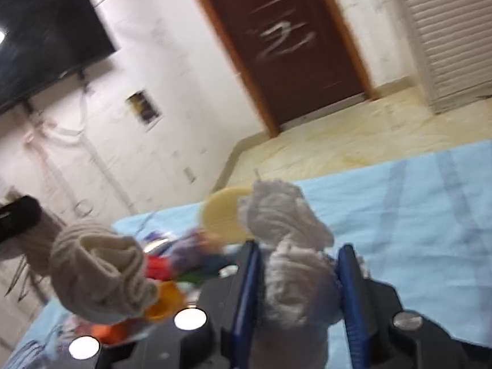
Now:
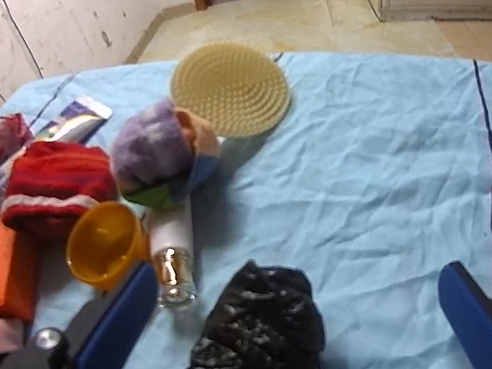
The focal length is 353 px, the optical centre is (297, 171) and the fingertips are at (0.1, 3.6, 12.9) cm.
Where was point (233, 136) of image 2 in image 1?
[241, 242]
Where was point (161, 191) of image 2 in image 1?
[194, 273]
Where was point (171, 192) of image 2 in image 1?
[200, 274]
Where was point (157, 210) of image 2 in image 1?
[195, 284]
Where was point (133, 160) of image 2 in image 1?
[177, 259]
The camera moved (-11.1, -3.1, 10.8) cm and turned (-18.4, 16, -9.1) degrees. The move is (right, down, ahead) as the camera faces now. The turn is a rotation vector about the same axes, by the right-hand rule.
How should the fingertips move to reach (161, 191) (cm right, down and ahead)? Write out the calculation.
Same point in image 1: (194, 273)
Lens distortion: too large to triangulate
Depth ≈ 15.3 cm
Right of the camera ≈ -6.2 cm
Down from the camera ≈ 0.9 cm
Offset = (right, down, depth) - fingertips = (-6.2, 0.9, 15.3) - (0.1, 3.6, 12.9) = (-6.3, -2.7, 2.4) cm
Would closing now pinch that exact spot? no
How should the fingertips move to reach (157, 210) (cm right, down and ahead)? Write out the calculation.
Same point in image 1: (195, 284)
Lens distortion: too large to triangulate
Depth ≈ 15.5 cm
Right of the camera ≈ -6.5 cm
Down from the camera ≈ 1.8 cm
Offset = (right, down, depth) - fingertips = (-6.5, 1.8, 15.5) - (0.1, 3.6, 12.9) = (-6.6, -1.8, 2.6) cm
Would closing now pinch that exact spot? no
